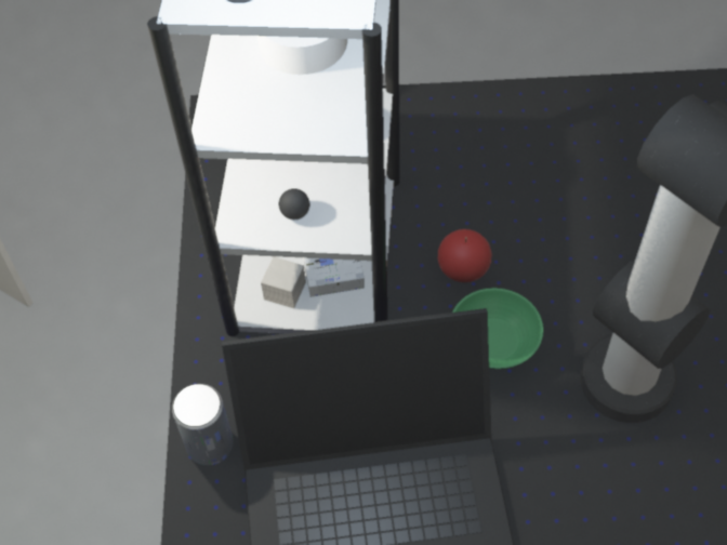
1. How far off is point [76, 107] from whoever took this picture?
Approx. 9.3 feet
2. What's the depth of the box at pixel [333, 276] in this frame?
Approx. 5.5 feet
3. does point [625, 393] exceed 4 feet in distance from the camera
Yes
4. What's the range from the camera to the cube at pixel [283, 282]?
Approx. 5.4 feet
5. I'd like to know the distance between the can at pixel [202, 424] and the ball at pixel [293, 203].
Approx. 1.0 feet
